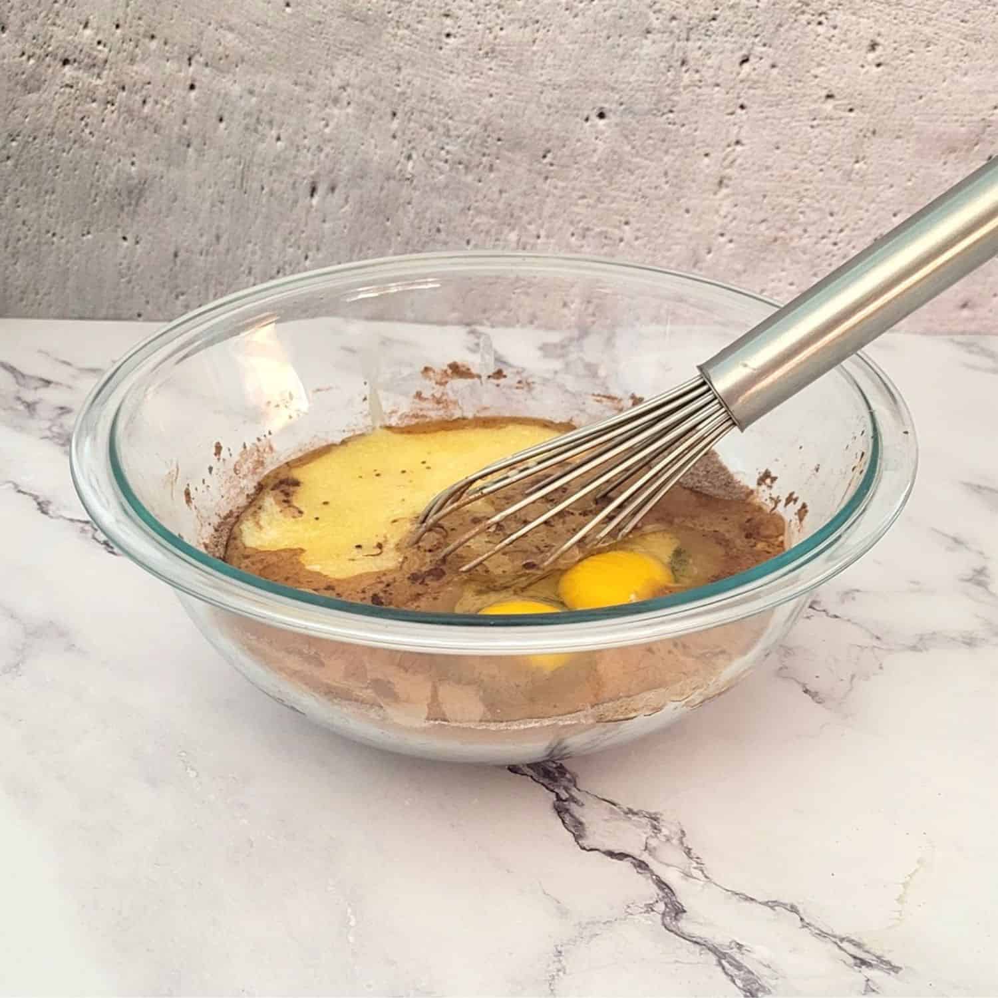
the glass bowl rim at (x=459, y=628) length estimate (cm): 22.7
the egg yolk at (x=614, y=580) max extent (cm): 3.6
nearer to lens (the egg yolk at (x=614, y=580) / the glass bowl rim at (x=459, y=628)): glass bowl rim
